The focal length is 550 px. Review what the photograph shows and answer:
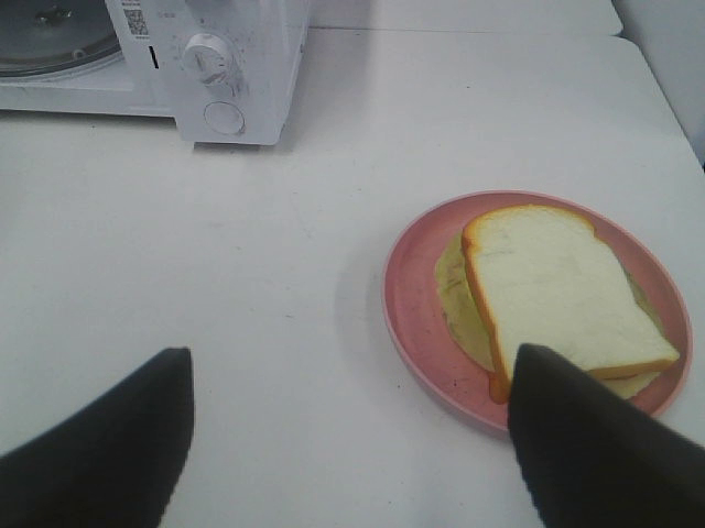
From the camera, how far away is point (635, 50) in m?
0.656

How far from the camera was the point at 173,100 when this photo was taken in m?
0.486

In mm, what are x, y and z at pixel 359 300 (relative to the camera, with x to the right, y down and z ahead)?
(5, 45, 425)

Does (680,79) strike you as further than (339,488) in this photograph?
Yes

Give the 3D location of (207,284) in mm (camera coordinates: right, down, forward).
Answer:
(-114, 33, 435)

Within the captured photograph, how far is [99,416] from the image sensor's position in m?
0.087

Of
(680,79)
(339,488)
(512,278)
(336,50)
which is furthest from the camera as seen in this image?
(336,50)

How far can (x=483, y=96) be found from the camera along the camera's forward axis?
1.955 ft

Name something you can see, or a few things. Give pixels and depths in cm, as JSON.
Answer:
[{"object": "sandwich", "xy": [556, 303], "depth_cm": 36.2}, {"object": "pink round plate", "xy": [410, 309], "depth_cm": 41.1}]

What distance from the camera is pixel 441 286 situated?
0.411 m

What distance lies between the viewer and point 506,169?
521mm

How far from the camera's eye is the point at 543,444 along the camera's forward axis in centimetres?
10.5

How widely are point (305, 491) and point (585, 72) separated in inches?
21.08

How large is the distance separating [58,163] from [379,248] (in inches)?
12.49

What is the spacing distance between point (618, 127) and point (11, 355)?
1.883 ft

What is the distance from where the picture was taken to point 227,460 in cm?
34.8

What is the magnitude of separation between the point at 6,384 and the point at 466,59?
547 mm

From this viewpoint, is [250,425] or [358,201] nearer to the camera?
[250,425]
